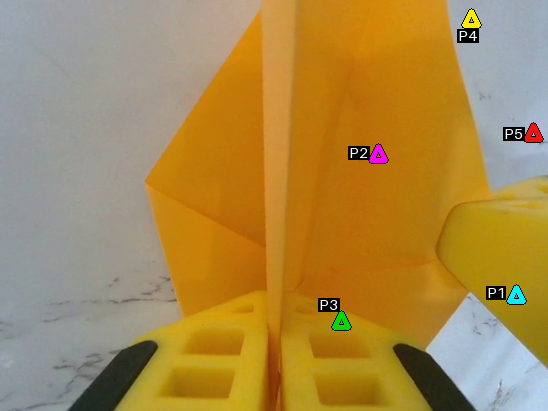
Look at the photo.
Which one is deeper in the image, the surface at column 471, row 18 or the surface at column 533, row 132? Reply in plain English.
Of the surface at column 533, row 132 and the surface at column 471, row 18, the more remote from the camera is the surface at column 533, row 132.
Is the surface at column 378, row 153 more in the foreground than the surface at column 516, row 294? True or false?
false
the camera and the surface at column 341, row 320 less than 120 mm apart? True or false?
true
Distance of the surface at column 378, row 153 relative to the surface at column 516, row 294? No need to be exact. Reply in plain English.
From the surface at column 516, row 294 to the surface at column 378, row 153 it is 44 mm.
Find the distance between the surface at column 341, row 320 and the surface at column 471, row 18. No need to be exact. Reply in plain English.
The distance from the surface at column 341, row 320 to the surface at column 471, row 18 is 113 mm.
